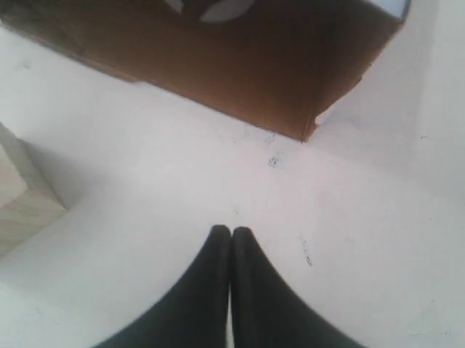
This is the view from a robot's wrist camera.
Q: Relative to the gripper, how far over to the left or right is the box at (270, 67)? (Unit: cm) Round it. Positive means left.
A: -3
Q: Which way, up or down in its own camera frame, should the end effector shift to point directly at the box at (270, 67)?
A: up
